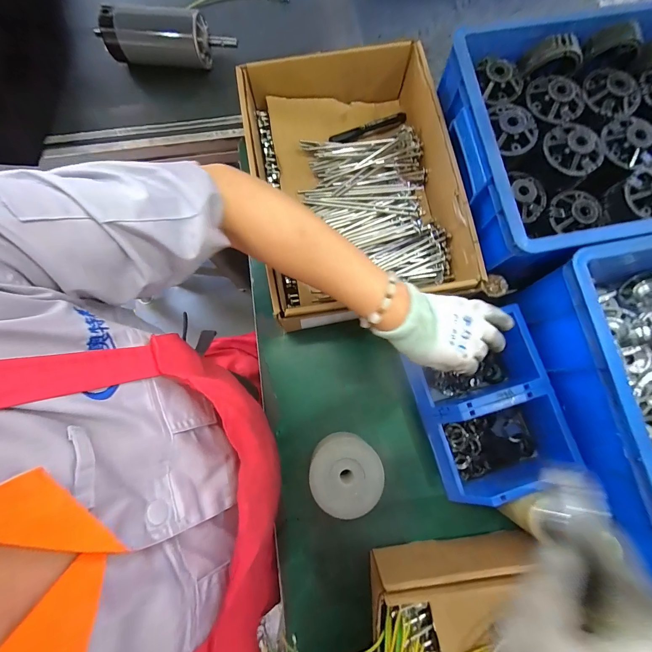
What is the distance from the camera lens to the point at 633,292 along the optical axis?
44.8 centimetres

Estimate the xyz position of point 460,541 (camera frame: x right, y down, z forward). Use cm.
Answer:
(17.1, 27.2, 40.7)

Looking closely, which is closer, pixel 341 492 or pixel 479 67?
pixel 341 492

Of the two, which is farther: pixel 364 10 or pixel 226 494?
pixel 364 10

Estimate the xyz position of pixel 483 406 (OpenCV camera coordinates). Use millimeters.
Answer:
(190, 96, 386)

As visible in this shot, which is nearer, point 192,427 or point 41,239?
point 41,239

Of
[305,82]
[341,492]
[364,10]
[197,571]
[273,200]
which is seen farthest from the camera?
[364,10]

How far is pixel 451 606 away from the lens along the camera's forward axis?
0.361 metres

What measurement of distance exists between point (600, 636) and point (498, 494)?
0.617 ft

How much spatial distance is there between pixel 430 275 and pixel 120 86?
63.2 cm

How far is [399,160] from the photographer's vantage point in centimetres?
48.4

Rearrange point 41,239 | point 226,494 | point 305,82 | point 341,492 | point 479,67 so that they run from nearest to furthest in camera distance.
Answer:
point 41,239, point 226,494, point 341,492, point 479,67, point 305,82

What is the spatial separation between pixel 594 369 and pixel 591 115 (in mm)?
327

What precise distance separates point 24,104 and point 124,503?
2.244 feet

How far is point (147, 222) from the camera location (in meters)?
0.227

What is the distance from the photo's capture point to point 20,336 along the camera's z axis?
17.0 centimetres

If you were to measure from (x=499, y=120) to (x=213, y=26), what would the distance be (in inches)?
23.16

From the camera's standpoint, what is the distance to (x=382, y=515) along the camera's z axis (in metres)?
0.441

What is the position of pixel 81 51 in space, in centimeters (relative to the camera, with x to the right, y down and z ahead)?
(-43.0, -48.3, 56.5)

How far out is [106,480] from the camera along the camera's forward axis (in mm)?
182

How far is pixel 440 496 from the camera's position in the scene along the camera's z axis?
0.425m

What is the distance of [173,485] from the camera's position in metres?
0.221

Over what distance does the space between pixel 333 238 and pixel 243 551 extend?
0.268 metres
